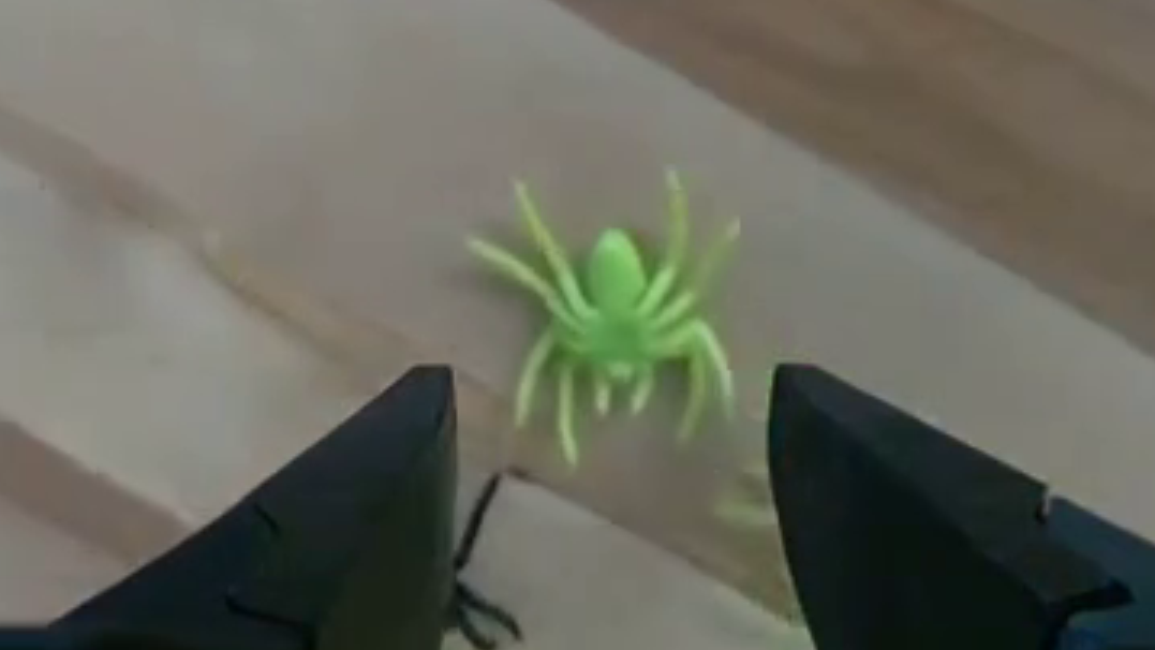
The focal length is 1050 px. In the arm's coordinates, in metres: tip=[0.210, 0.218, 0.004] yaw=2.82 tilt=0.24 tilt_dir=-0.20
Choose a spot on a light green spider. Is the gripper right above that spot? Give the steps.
Light green spider: pixel (625, 326)
Spot straight below the gripper: (645, 349)
Offset right in the picture ≈ -0.002 m
Offset up in the picture ≈ 0.003 m
Picture right, in the arm's axes = (cos(yaw), sin(yaw)) = (cos(2.82), sin(2.82)) = (-0.949, 0.316)
Picture up, in the arm's axes = (-sin(yaw), cos(yaw)) = (-0.316, -0.949)
Move = offset right × picture right + offset up × picture up = -0.002 × (-0.949, 0.316) + 0.003 × (-0.316, -0.949) = (0.001, -0.003) m
New position = tip + move = (0.210, 0.218) + (0.001, -0.003) = (0.211, 0.215) m
Distance to move = √(0.001² + (-0.003)²) = 0.003 m
Lined up (within 0.02 m)? 0.003 < 0.02, so yes
